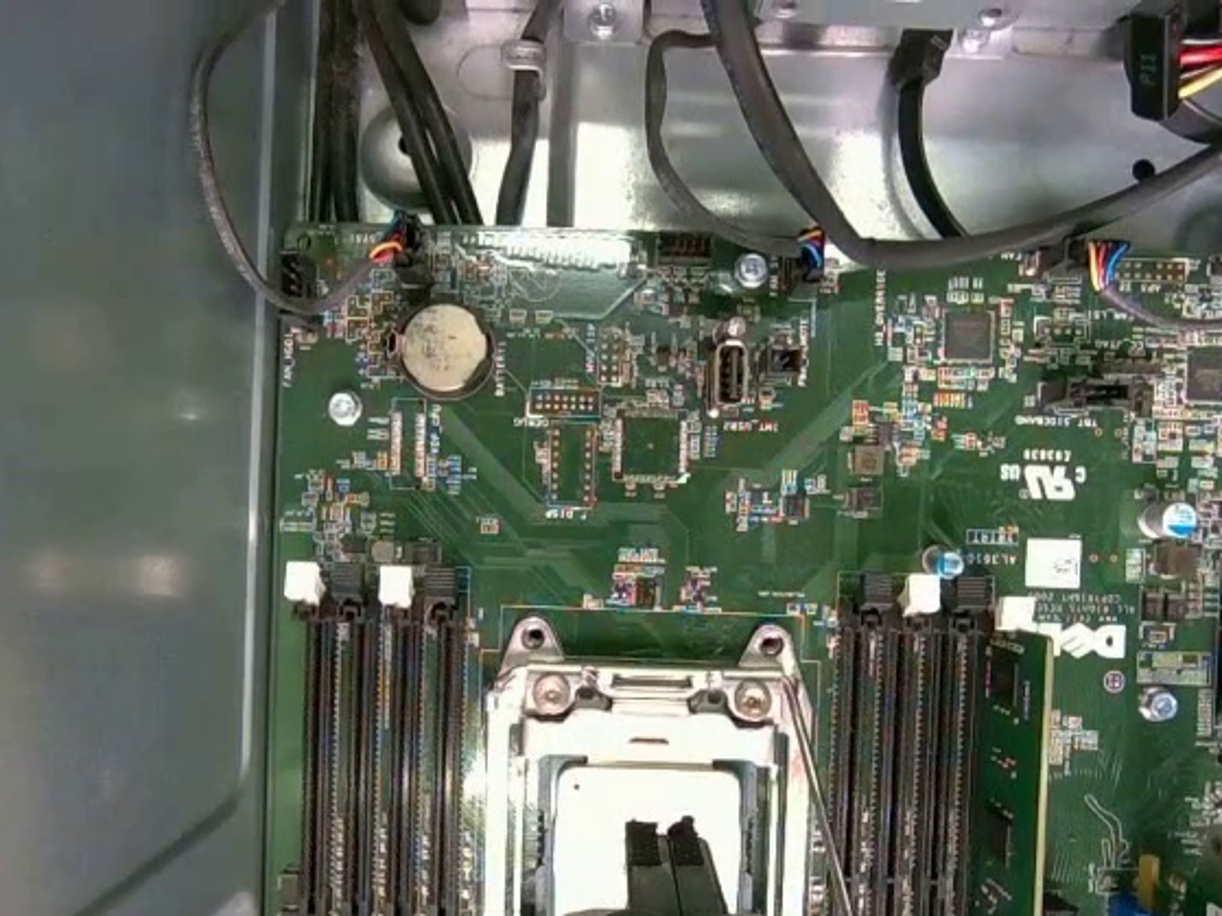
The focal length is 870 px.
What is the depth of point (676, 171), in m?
0.221
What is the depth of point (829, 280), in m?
0.207
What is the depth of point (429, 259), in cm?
20.5
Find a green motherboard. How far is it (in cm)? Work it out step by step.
Position in the image: (984, 486)
Edges: (274, 609), (1220, 648)
Apparent span = sqrt((1220 - 274)**2 + (648 - 609)**2) = 947 px
Physical span ~ 22.9 cm
Distance = focal length * physical span / apparent span = 870 * 22.9 / 947 = 21.0 cm
